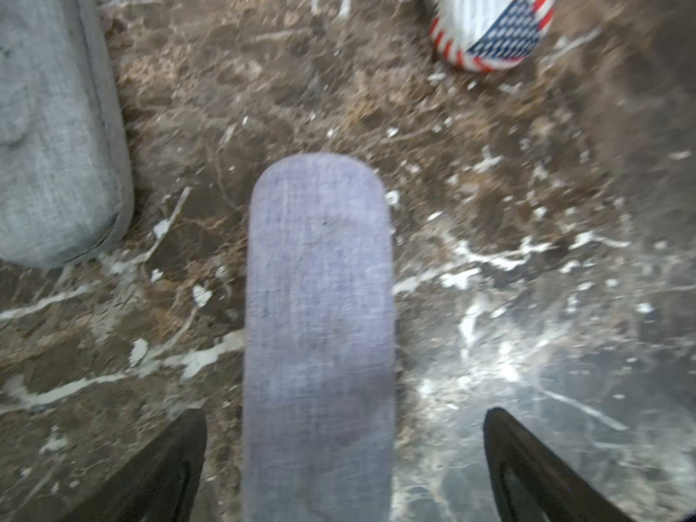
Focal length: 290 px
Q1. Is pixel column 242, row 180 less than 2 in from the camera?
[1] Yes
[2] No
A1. 2

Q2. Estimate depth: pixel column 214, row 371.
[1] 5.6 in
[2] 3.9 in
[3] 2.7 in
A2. 1

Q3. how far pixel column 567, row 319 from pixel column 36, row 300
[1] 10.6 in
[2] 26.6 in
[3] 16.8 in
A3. 1

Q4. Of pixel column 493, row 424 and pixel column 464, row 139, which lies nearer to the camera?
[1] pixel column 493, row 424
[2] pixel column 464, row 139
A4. 1

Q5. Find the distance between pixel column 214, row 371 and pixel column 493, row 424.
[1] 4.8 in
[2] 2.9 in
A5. 1

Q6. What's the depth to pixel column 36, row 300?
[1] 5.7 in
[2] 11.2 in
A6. 1

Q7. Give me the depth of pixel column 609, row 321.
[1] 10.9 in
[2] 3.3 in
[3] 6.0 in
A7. 3

